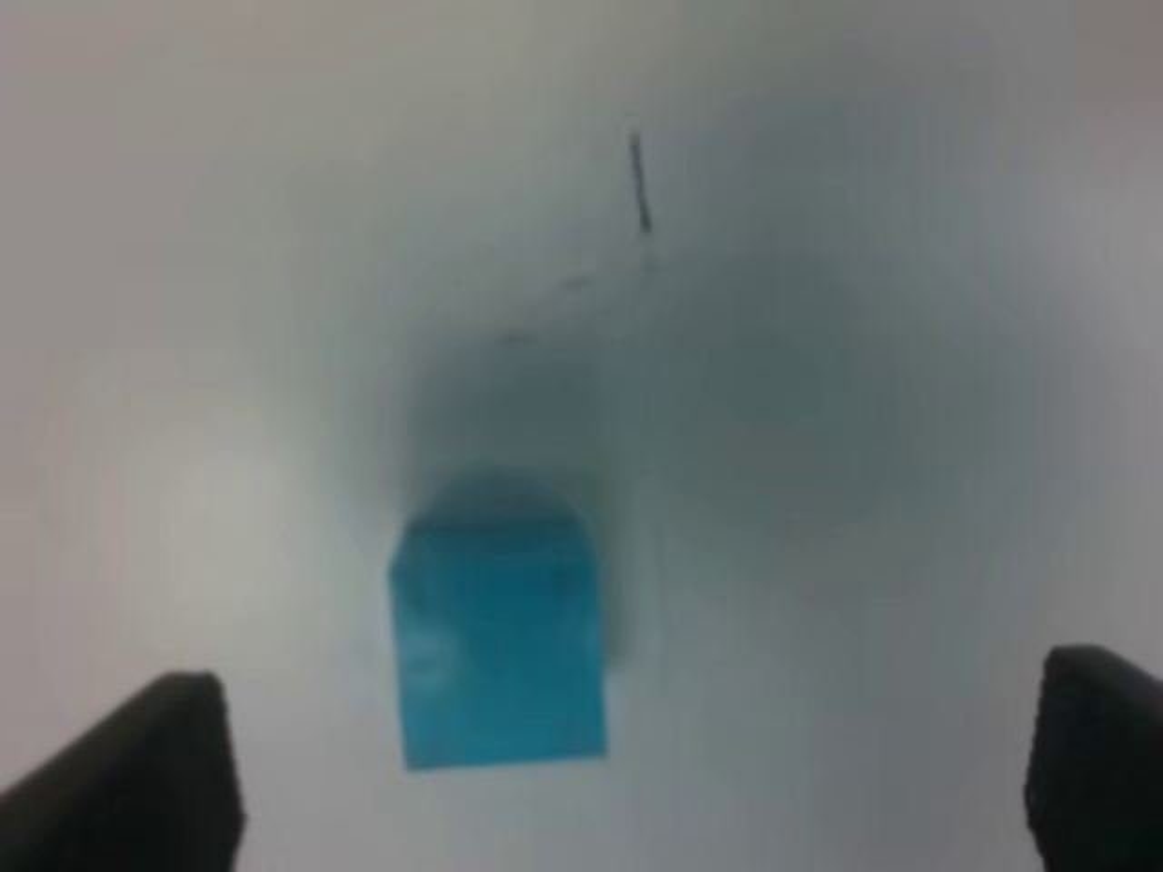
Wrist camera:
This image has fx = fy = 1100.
### is the blue cube at [500, 636] thinner than 9cm across
Yes or no?
yes

### What distance is the blue cube at [500, 636] from the camera at? Give it in cm.
Looks like 21cm.

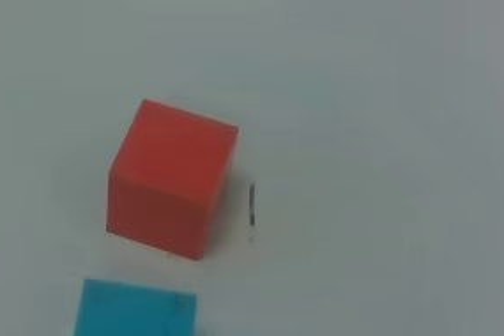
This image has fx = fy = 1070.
### is the red cube at [172, 174] thinner than 1.8cm across
Yes or no?
no

### What distance is the red cube at [172, 174] from the camera at? Give it in cm.
Looks like 40cm.

